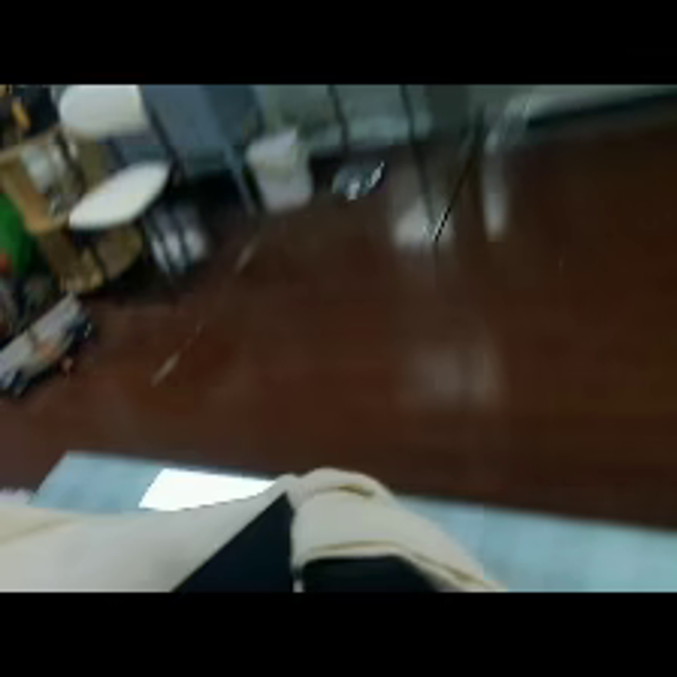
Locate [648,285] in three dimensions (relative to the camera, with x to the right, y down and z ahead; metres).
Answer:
(0.562, -0.145, 1.102)

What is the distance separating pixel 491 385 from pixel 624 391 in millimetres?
190

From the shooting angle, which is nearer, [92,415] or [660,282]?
[660,282]

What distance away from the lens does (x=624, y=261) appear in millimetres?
1163

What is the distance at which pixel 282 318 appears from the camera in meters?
1.45

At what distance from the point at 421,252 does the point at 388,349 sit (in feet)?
0.91

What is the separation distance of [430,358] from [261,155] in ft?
3.05

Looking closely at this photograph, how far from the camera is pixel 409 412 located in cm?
111.9

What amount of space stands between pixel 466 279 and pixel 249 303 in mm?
485

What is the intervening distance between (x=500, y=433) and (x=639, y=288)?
13.57 inches

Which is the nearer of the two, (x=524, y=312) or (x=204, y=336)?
(x=524, y=312)

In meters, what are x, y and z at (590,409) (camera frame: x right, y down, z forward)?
(0.421, 0.047, 0.984)

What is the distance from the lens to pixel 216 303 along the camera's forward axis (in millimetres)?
1591

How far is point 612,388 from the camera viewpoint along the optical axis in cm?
99.6

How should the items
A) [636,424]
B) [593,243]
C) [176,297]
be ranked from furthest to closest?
[176,297] > [593,243] > [636,424]

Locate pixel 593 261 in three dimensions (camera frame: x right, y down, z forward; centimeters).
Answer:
(51.5, -19.8, 119.2)

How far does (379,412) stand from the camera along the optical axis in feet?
3.76

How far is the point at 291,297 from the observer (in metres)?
1.49

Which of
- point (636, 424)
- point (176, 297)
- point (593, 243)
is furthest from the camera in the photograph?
point (176, 297)

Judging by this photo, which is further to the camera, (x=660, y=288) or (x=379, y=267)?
(x=379, y=267)

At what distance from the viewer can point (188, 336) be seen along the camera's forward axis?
5.065 feet

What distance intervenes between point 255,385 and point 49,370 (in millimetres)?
612

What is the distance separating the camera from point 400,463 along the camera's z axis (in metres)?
1.05
